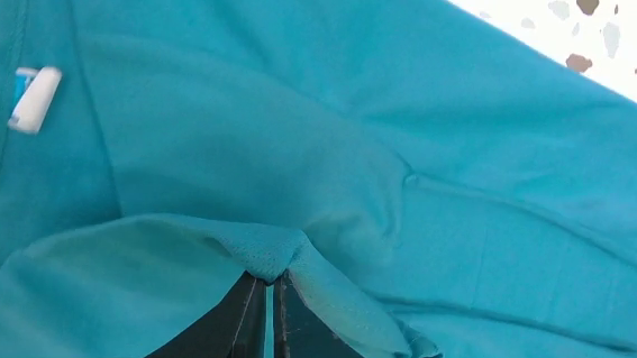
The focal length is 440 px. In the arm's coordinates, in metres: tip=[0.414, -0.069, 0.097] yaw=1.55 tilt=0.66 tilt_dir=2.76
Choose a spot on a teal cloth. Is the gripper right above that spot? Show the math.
Teal cloth: pixel (272, 109)
Spot straight below the gripper: (234, 220)
Error right in the picture ≈ 0.019 m
Error up in the picture ≈ 0.054 m
Picture right, in the arm's axes = (cos(yaw), sin(yaw)) = (cos(1.55), sin(1.55)) = (0.021, 1.000)
Picture up, in the arm's axes = (-sin(yaw), cos(yaw)) = (-1.000, 0.021)
Move = error right * picture right + error up * picture up = 0.019 * (0.021, 1.000) + 0.054 * (-1.000, 0.021) = (-0.054, 0.020) m
New position = tip + move = (0.414, -0.069) + (-0.054, 0.020) = (0.360, -0.049) m
Distance to move = sqrt((-0.054)^2 + 0.020^2) = 0.058 m
Lined up (within 0.02 m)? 0.058 >= 0.02, so no
